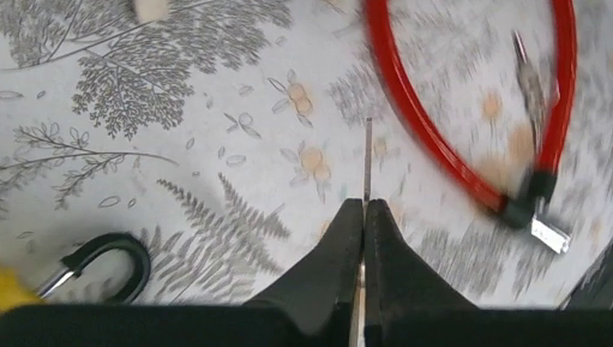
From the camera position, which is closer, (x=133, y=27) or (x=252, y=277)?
(x=133, y=27)

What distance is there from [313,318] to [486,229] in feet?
0.934

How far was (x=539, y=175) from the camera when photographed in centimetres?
33.2

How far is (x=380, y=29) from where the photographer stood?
285 mm

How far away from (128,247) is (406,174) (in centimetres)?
15.4

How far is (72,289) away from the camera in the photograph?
23.8 centimetres

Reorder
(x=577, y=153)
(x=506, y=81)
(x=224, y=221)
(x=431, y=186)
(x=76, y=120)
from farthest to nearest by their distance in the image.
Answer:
(x=577, y=153)
(x=506, y=81)
(x=431, y=186)
(x=224, y=221)
(x=76, y=120)

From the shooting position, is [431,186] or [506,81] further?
[506,81]

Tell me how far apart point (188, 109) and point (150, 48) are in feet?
0.108

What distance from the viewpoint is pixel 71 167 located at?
0.776ft

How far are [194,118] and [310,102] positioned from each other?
2.39 inches

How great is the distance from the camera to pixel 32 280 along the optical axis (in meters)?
0.233

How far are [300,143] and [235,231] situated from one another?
5.6cm

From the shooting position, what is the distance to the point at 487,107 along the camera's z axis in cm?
32.6

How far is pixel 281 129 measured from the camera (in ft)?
0.893

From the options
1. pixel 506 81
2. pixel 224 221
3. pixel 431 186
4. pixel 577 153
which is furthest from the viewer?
pixel 577 153

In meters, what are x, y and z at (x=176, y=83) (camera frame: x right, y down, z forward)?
(-0.061, -0.043, 0.252)

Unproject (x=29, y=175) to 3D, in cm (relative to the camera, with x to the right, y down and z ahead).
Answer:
(-11.5, 0.0, 23.1)

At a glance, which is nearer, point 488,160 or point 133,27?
point 133,27

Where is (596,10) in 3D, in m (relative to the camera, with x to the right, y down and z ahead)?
(0.224, -0.126, 0.367)

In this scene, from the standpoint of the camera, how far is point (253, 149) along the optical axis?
267 millimetres

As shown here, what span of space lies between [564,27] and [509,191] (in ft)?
0.419

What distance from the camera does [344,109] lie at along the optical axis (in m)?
0.286
